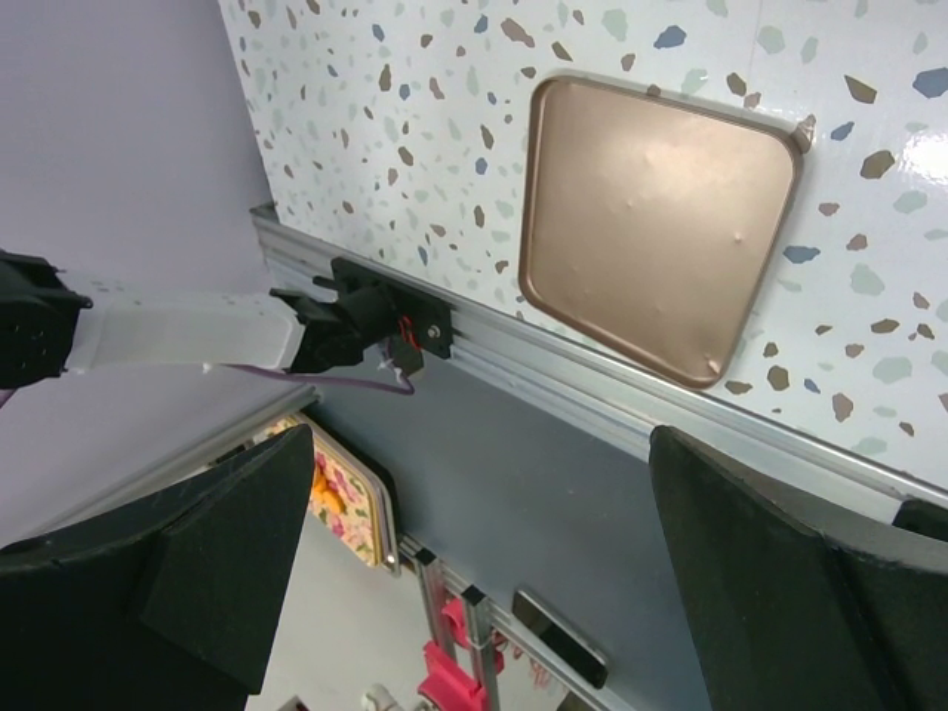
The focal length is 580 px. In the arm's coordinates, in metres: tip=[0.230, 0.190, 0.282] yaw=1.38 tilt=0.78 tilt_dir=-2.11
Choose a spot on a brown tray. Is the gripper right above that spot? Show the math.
Brown tray: at (656, 200)
Spot straight below the gripper: (832, 177)
Offset right in the image ~ -0.099 m
Offset up in the image ~ -0.038 m
Image right, in the arm's axes = (cos(yaw), sin(yaw)) = (cos(1.38), sin(1.38)) = (0.190, 0.982)
Image up, in the arm's axes = (-sin(yaw), cos(yaw)) = (-0.982, 0.190)
Move = offset right * image right + offset up * image up = -0.099 * (0.190, 0.982) + (-0.038) * (-0.982, 0.190) = (0.019, -0.104) m
Goal = tip + move = (0.230, 0.190) + (0.019, -0.104) = (0.249, 0.086) m
Length of the move = sqrt(0.019**2 + (-0.104)**2) = 0.106 m
Lined up (within 0.02 m)? 0.106 >= 0.02, so no
